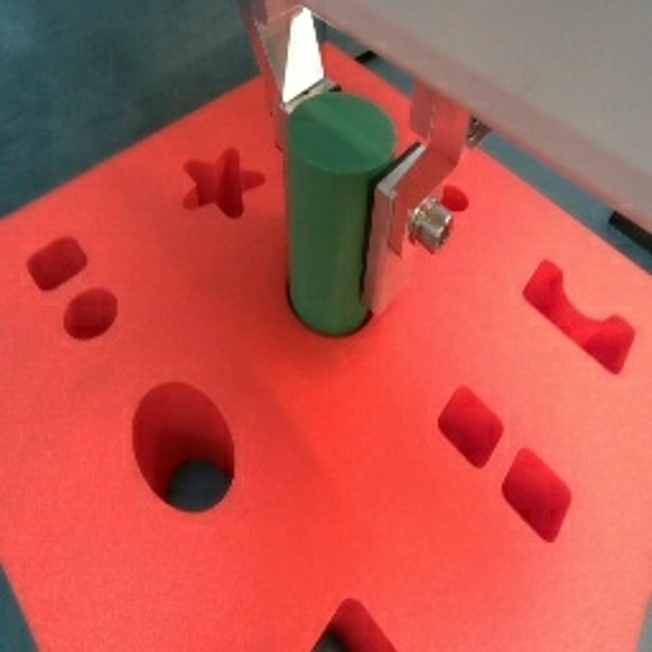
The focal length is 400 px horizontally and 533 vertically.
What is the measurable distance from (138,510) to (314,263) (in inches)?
2.99

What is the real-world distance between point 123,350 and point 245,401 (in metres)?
0.044

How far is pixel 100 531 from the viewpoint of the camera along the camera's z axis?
10.9 cm

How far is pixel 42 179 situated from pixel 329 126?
6.97 inches

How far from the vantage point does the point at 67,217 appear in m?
0.162

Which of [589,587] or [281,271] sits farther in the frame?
[281,271]

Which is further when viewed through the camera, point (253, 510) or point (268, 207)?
point (268, 207)

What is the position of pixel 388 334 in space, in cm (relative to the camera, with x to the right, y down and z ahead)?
(2.6, 0.2, 14.9)

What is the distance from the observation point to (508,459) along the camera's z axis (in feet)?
0.425

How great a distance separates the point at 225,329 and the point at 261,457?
0.127 ft

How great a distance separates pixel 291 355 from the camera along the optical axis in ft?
0.463

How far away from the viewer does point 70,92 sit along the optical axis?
0.216 m

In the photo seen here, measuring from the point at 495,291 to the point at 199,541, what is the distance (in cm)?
13.1

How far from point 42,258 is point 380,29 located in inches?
5.71

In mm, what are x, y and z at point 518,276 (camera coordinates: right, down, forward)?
(86, -17, 170)

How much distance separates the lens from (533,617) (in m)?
0.108

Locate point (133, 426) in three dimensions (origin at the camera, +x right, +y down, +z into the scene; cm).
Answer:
(-5.8, 2.3, 12.4)

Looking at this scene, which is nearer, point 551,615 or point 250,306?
point 551,615

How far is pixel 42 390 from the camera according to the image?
0.126m

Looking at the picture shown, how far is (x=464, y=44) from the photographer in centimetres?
7.0

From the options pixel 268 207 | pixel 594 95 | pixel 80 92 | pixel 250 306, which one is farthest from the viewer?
pixel 80 92

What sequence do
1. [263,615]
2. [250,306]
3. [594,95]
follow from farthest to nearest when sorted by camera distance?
[250,306] → [263,615] → [594,95]

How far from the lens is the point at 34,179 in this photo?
0.683 feet
